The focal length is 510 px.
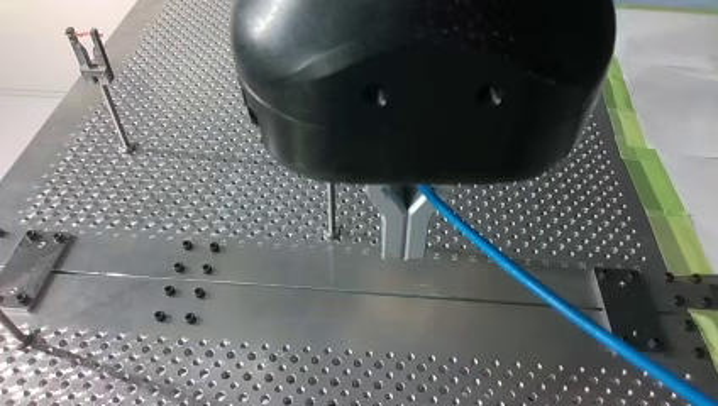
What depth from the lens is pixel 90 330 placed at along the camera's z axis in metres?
0.504

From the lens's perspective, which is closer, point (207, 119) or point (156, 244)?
point (156, 244)

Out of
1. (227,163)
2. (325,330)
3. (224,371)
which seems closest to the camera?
(224,371)

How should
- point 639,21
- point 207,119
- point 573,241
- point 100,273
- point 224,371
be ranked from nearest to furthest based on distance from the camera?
point 224,371
point 100,273
point 573,241
point 207,119
point 639,21

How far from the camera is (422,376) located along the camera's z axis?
482 millimetres

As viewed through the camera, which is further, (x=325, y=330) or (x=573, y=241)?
(x=573, y=241)

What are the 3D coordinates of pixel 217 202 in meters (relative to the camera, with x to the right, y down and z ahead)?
(-0.178, -0.020, 0.623)

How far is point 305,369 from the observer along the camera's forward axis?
1.601 feet

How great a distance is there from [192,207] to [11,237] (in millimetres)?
196

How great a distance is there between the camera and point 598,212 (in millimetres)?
630

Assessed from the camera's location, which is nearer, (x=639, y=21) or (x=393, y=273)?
(x=393, y=273)

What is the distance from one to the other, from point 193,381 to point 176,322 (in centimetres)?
6.7

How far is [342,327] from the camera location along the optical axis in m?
0.516

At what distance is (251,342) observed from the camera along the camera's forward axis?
500mm

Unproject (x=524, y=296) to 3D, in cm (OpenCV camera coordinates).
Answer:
(16.9, 8.3, 54.6)

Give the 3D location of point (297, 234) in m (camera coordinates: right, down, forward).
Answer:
(-0.078, 0.018, 0.594)

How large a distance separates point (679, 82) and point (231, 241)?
74.7cm

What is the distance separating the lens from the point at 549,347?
0.507 metres

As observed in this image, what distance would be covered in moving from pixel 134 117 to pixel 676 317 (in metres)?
0.716

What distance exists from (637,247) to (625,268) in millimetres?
38

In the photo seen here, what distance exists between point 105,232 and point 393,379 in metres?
0.364

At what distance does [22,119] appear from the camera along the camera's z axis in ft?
5.849

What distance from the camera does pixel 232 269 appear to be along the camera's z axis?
1.827ft
